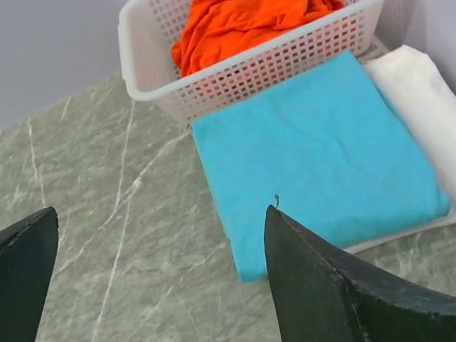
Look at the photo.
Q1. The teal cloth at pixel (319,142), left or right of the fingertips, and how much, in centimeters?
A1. 15.6cm right

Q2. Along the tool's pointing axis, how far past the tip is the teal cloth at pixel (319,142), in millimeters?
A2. 224mm

